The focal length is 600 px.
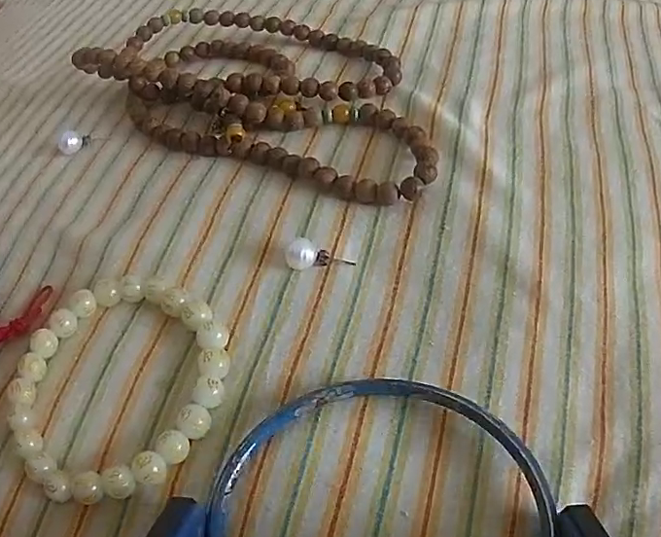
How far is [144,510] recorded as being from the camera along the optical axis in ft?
0.385

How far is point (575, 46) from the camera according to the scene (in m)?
0.221

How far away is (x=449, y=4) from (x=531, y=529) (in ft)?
0.718

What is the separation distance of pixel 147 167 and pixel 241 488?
11.3 centimetres

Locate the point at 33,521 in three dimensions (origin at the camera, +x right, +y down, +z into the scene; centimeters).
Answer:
(-6.9, 5.5, 11.6)

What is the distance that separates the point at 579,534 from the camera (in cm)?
8.9

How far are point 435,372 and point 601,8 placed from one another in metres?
0.210

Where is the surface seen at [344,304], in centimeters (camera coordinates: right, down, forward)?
(0.3, 0.9, 14.8)

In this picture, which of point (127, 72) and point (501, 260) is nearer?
point (501, 260)

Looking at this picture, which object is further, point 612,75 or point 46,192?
point 612,75

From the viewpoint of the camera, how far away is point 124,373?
140 mm

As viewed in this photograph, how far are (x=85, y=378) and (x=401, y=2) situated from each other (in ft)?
0.668

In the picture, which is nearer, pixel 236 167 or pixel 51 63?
pixel 236 167

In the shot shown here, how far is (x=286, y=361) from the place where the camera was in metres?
0.139

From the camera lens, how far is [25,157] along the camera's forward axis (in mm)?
202

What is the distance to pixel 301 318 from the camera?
146 mm

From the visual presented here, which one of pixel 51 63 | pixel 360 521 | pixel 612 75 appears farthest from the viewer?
pixel 51 63

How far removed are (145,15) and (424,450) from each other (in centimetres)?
24.9

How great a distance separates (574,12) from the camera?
0.241 meters

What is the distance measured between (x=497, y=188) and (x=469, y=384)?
2.57 inches

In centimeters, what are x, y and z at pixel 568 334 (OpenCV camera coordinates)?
(5.8, 1.5, 13.7)

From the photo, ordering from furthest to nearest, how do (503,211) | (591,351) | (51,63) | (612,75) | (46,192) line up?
1. (51,63)
2. (612,75)
3. (46,192)
4. (503,211)
5. (591,351)

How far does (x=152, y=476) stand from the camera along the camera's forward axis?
0.120m
